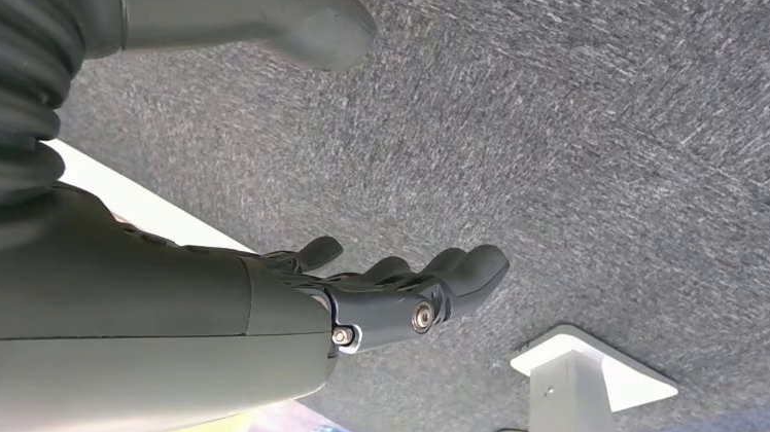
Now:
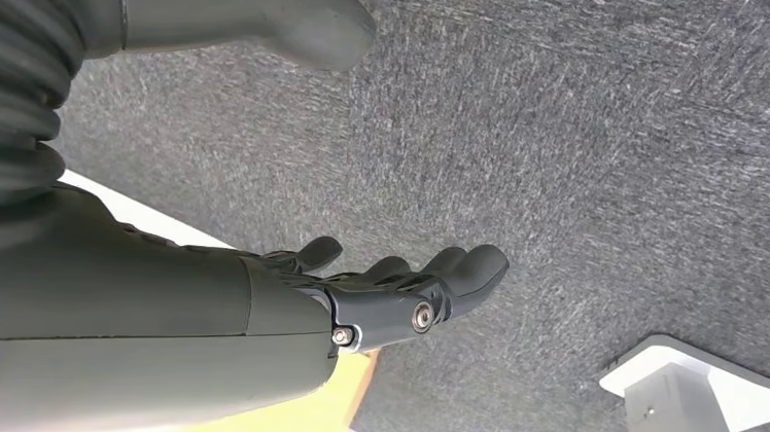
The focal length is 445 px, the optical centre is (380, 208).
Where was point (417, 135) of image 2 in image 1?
[371, 117]
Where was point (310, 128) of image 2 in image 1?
[263, 94]
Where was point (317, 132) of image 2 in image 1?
[270, 99]
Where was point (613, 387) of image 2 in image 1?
[521, 367]
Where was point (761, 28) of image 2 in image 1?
[688, 69]
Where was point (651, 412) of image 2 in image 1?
[550, 392]
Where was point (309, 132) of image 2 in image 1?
[262, 98]
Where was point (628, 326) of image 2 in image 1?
[542, 315]
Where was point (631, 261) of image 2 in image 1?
[552, 258]
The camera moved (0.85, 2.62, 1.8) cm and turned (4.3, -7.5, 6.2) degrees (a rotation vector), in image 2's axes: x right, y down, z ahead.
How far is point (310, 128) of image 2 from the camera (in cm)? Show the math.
Same point in image 1: (263, 94)
Lens distortion: small
With the camera's turn undone = (263, 94) rotated by (-4.3, 7.5, -6.2) degrees = (315, 141)
Parallax in y = 141 - 128 = 13 px
Pixels from centre = 141 - 208 = -67 px
Depth = (focal length * move down - pixels from centre * move ahead) / parallax = (445 * 2.62 - (-67) * 1.8) / 13 = (1165.9 - (-120.6)) / 13 = 1286.5 / 13 = 99.0 cm
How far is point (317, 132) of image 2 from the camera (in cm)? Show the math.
Same point in image 1: (270, 99)
Lens distortion: small
With the camera's turn undone = (270, 99) rotated by (-4.3, 7.5, -6.2) degrees = (322, 145)
Parallax in y = 145 - 132 = 13 px
Pixels from centre = 145 - 208 = -63 px
Depth = (focal length * move down - pixels from centre * move ahead) / parallax = (445 * 2.62 - (-63) * 1.8) / 13 = (1165.9 - (-113.4)) / 13 = 1279.3 / 13 = 98.4 cm
